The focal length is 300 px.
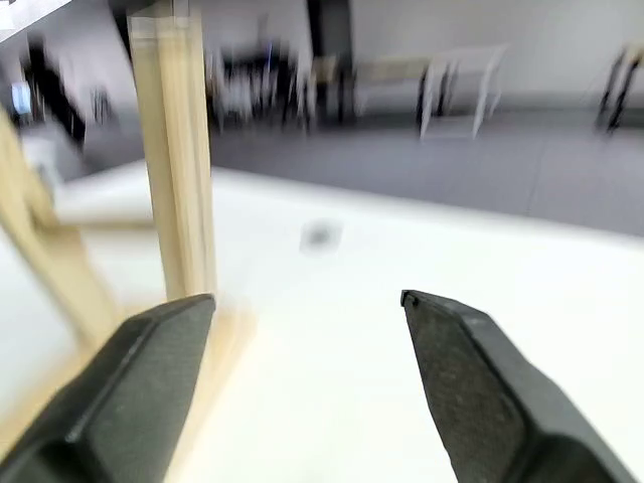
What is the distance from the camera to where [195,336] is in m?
0.09

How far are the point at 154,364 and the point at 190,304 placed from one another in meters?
0.02

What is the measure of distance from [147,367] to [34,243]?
206mm

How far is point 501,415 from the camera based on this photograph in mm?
56

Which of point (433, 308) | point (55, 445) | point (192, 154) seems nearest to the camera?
point (55, 445)

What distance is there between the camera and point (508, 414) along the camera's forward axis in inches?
2.15

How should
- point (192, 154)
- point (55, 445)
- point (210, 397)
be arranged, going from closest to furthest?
point (55, 445)
point (192, 154)
point (210, 397)

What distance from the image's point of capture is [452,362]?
71mm

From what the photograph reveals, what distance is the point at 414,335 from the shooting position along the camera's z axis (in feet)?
0.31

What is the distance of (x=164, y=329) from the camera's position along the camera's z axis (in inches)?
2.80

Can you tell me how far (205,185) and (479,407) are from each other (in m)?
0.17

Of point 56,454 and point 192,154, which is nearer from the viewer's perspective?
point 56,454

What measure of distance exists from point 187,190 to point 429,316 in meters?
0.14

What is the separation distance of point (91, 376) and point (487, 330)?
0.08 m

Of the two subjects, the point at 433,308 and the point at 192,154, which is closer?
the point at 433,308

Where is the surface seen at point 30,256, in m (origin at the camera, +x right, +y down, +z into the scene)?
(-0.190, -0.005, 0.199)

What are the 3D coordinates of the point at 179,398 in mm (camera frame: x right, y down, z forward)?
(-35, 34, 77)

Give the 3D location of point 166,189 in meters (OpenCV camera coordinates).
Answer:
(-0.083, -0.040, 0.167)

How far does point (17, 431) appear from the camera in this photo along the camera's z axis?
0.22 metres

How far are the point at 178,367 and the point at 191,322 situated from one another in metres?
0.01

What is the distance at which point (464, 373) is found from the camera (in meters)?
0.07

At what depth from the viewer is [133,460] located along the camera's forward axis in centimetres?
5.9

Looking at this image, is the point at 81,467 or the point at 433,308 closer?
the point at 81,467
